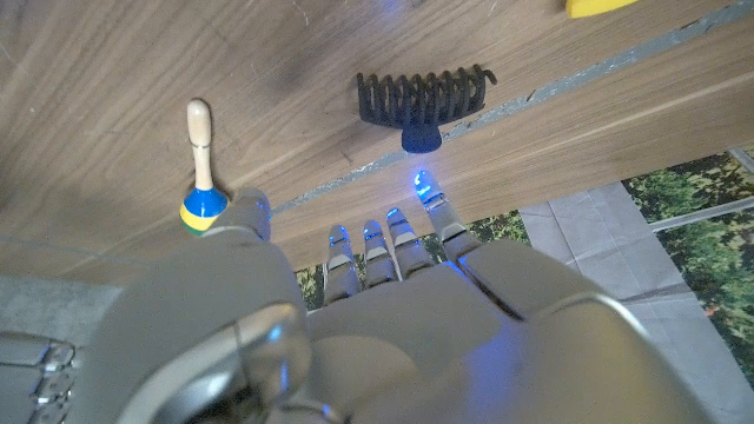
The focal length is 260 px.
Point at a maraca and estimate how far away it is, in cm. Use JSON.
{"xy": [200, 177], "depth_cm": 28.1}
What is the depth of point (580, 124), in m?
0.298
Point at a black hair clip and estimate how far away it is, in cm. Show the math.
Position in the image: (417, 97)
Opposite edges: (360, 115), (483, 105)
Apparent span = √((483 - 360)² + (115 - 105)²) = 123 px
Real span ≈ 10.5 cm
Depth = focal length · real span / apparent span = 260 · 10.5 / 123 = 22.2 cm
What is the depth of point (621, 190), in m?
0.416
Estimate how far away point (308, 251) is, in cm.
57.0
